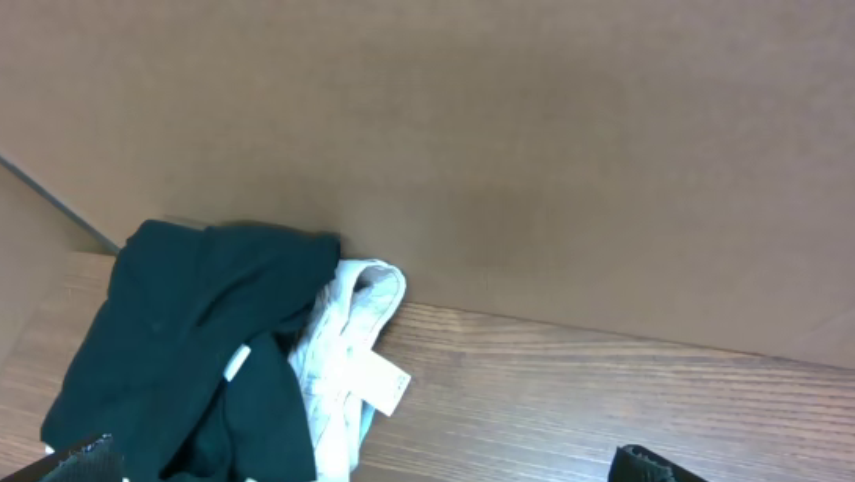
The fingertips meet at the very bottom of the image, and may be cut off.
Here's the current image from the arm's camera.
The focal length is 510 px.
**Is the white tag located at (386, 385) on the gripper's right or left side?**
right

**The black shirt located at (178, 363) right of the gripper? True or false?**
false

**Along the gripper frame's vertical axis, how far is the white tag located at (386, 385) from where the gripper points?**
down by 0.187 m

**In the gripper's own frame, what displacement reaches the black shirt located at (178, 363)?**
left by 0.136 m, down by 0.141 m and forward by 0.233 m

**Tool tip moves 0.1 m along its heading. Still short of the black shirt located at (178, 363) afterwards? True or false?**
true

